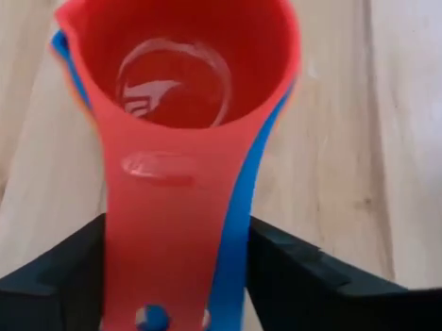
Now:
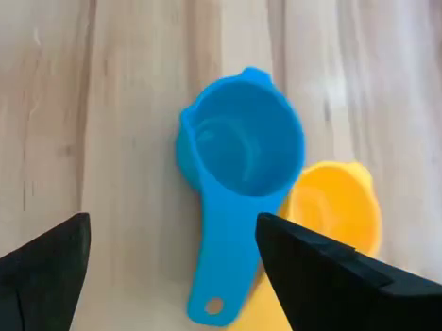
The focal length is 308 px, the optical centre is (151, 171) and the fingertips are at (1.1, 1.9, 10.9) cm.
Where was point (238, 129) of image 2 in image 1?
out of view
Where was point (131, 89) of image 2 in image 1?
[430, 125]
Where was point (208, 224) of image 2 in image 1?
out of view
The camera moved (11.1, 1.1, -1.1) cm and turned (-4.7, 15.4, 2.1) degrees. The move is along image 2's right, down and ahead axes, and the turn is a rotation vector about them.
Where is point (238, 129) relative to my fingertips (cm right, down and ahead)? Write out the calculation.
Match in image 1: out of view, so can't triangulate
Depth by eye ≈ 19.7 cm
Right of the camera = (x − centre x) × depth / focal length = (238 − 151) × 19.7 / 308 = 5.6 cm
Down from the camera = (y − centre y) × depth / focal length = (129 − 171) × 19.7 / 308 = -2.7 cm
From the fingertips = (right, down, depth) − fingertips = (5.6, -2.7, 19.7) − (1.1, 1.9, 10.9) = (4.5, -4.6, 8.8) cm
Would the fingertips close on that exact spot? no
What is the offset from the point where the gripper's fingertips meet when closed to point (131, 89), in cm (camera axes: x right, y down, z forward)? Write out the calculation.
Match in image 1: (430, 125)
Lens distortion: small
Without the rotation = (430, 125) rotated by (4.7, -15.4, -2.1) degrees = (307, 102)
Disparity in x = 307 − 131 = 176 px
Pixels from centre = 307 − 151 = 156 px
Depth = (focal length × move right − pixels from centre × move ahead) / disparity = (308 × 11.1 − 156 × (-1.1)) / 176 = (3418.8 − (-171.6)) / 176 = 3590.4 / 176 = 20.4 cm
Right of the camera = (x − centre x) × depth / focal length = (131 − 151) × 20.4 / 308 = -1.3 cm
Down from the camera = (y − centre y) × depth / focal length = (89 − 171) × 20.4 / 308 = -5.4 cm
From the fingertips = (right, down, depth) − fingertips = (-1.3, -5.4, 20.4) − (1.1, 1.9, 10.9) = (-2.4, -7.3, 9.5) cm
Would the fingertips close on that exact spot? no
